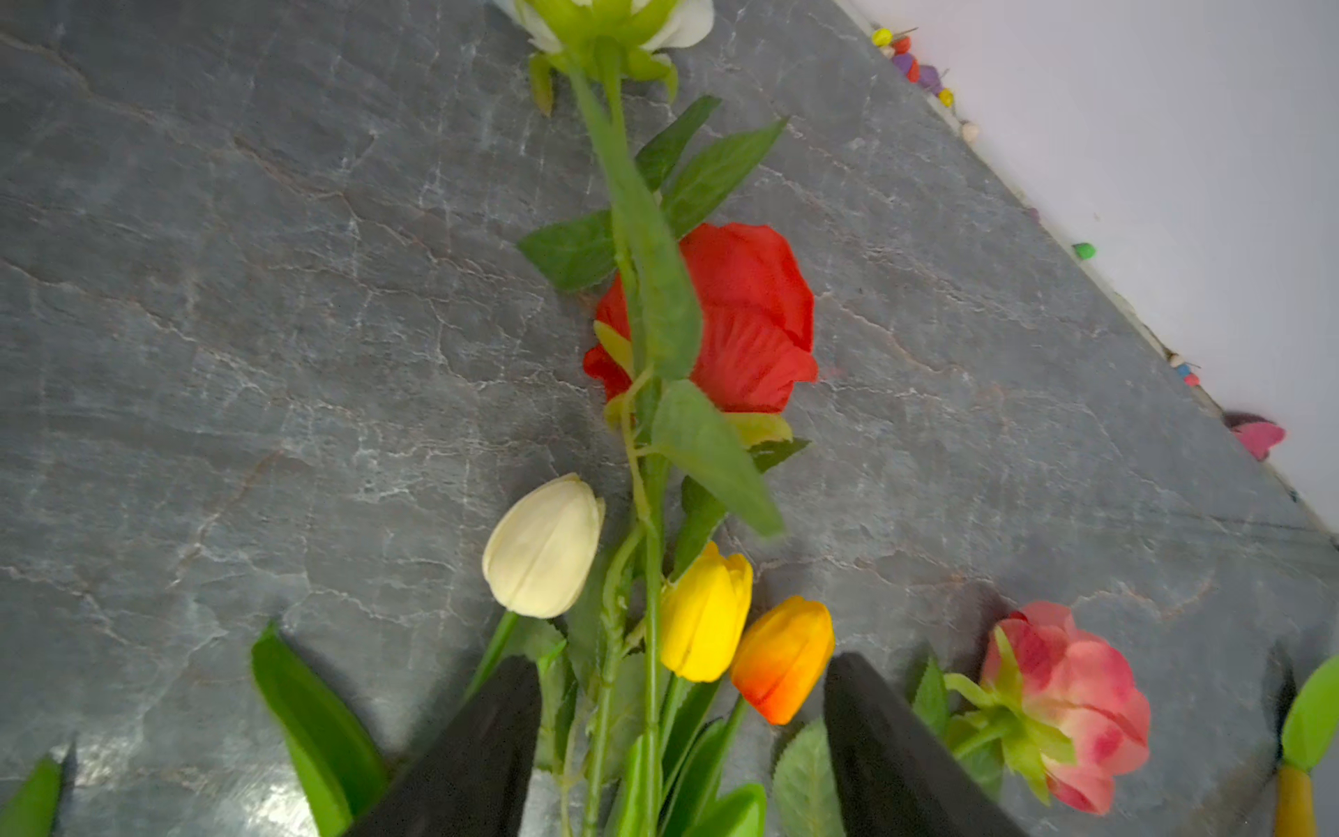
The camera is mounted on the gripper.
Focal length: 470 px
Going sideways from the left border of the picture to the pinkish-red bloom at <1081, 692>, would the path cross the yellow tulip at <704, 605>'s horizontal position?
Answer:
Yes
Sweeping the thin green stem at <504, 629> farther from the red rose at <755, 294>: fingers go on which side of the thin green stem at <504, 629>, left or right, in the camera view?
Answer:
Right
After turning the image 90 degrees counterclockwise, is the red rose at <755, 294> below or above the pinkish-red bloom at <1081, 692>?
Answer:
Below
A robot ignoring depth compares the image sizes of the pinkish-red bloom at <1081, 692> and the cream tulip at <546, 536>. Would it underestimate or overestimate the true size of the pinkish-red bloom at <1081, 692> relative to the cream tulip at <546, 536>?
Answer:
Underestimate
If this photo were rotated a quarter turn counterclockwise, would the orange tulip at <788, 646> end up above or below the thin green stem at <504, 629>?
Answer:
Above
